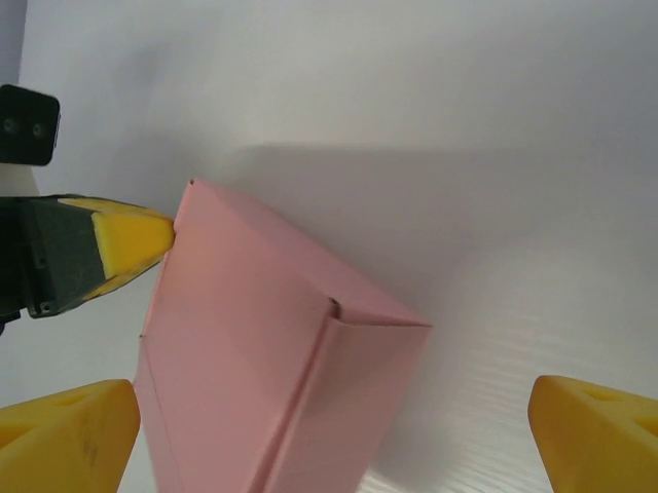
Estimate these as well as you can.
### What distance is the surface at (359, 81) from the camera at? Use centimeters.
20.3 cm

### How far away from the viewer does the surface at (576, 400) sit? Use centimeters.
7.8 cm

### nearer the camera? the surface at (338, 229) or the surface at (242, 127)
The surface at (338, 229)

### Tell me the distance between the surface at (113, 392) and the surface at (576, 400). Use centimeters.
9.5 cm

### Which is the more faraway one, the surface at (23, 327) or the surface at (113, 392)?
The surface at (23, 327)

